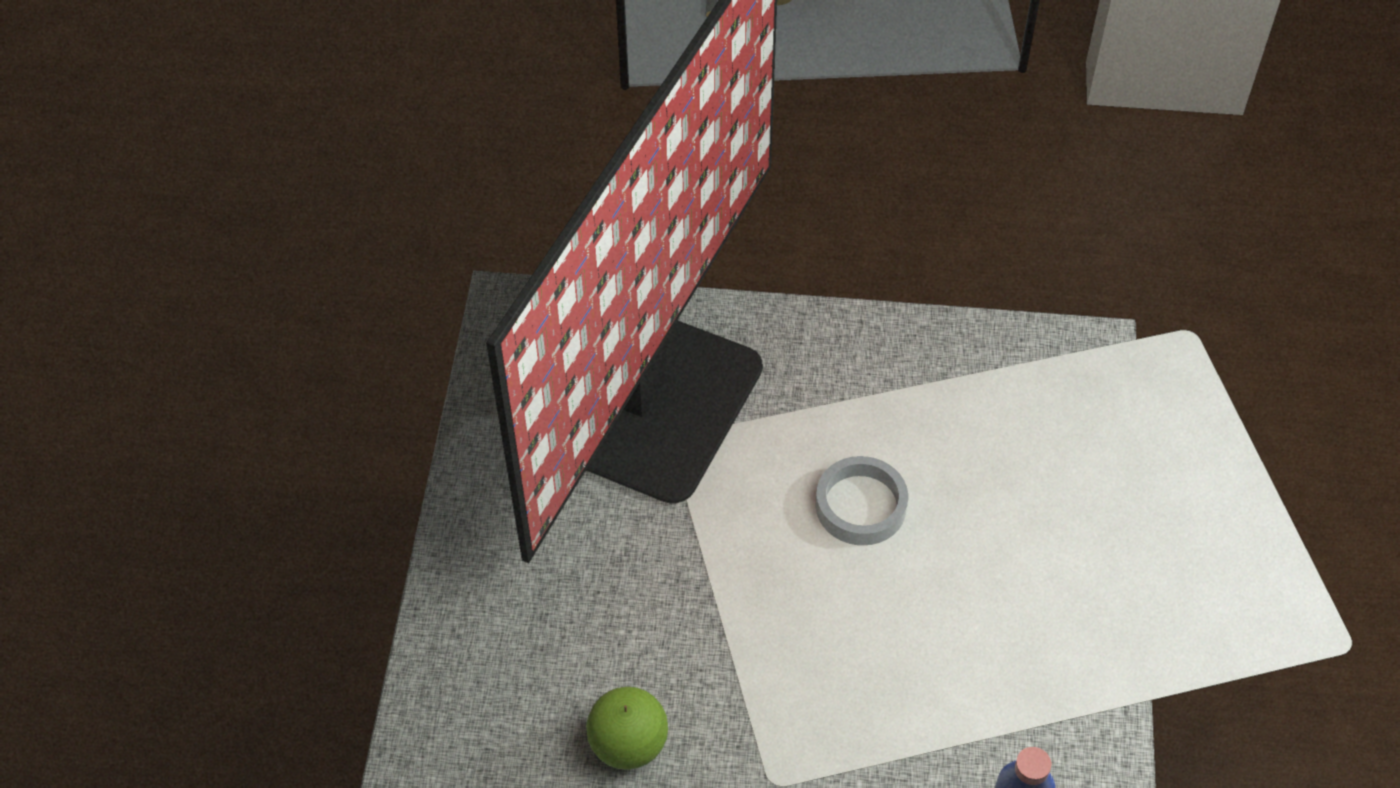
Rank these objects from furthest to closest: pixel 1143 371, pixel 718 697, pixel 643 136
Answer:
1. pixel 1143 371
2. pixel 718 697
3. pixel 643 136

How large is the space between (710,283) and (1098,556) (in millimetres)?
1367

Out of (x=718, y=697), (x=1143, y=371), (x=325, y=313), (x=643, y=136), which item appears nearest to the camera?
(x=643, y=136)

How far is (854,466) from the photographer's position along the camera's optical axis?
6.518ft

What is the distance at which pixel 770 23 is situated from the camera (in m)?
1.922

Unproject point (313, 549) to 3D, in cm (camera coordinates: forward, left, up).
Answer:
(290.4, 59.7, -24.0)

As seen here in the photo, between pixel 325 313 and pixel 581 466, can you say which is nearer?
pixel 581 466

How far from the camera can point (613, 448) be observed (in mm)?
2014

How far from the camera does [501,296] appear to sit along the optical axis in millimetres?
2149

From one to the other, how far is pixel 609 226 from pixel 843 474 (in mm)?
449

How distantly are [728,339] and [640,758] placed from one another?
0.528 metres

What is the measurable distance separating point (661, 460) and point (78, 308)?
1.566m

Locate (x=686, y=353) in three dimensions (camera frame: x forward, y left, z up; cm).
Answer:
(208.6, 1.5, 4.5)

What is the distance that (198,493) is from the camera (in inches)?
116.72

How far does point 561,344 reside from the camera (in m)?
1.684

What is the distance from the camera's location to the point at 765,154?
6.822 feet

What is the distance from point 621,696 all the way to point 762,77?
2.160 feet

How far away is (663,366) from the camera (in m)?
2.043

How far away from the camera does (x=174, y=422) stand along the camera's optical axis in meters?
3.044

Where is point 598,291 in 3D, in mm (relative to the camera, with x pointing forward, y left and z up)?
(1726, 93, 94)

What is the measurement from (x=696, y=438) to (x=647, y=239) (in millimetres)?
296

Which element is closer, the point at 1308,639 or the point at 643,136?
the point at 643,136
